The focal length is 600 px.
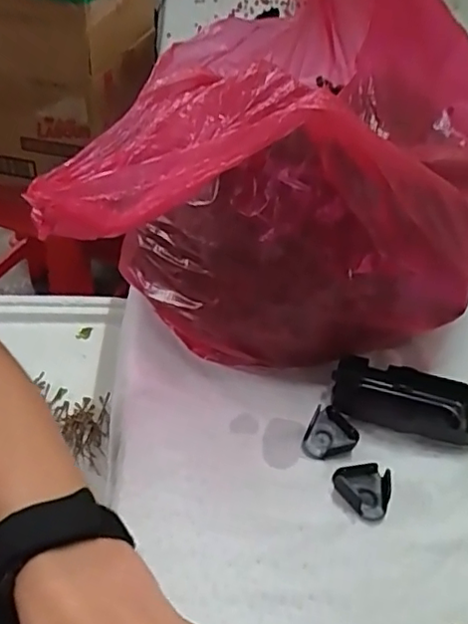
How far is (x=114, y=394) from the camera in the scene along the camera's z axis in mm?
465

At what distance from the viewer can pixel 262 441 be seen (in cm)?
45.2

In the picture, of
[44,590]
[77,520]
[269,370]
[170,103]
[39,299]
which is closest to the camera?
[44,590]

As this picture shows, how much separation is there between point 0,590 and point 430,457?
1.042ft

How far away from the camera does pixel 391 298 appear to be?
460 mm

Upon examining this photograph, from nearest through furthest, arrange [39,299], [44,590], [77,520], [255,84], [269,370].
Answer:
[44,590] → [77,520] → [255,84] → [269,370] → [39,299]

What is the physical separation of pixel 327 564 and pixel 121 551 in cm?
17.2

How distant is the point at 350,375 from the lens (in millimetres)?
485

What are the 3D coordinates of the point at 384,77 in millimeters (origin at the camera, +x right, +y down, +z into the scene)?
(146, -228, 580)

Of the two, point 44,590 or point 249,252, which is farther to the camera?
point 249,252

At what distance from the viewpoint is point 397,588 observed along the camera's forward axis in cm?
38.0

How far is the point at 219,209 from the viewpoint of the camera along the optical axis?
449mm

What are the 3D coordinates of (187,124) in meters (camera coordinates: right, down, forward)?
(-0.030, -0.123, 0.388)

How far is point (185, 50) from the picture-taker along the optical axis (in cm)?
51.9

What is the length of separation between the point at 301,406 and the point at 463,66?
32.0cm

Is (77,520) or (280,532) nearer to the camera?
(77,520)

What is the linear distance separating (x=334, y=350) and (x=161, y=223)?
17.2 centimetres

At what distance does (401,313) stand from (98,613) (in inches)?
12.30

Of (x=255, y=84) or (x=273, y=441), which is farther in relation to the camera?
(x=273, y=441)

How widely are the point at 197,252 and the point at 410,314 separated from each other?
169 mm

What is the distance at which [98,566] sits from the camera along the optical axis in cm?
25.0

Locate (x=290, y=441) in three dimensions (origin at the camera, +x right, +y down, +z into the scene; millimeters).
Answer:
(42, 97, 457)

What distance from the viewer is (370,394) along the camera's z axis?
48.8 cm
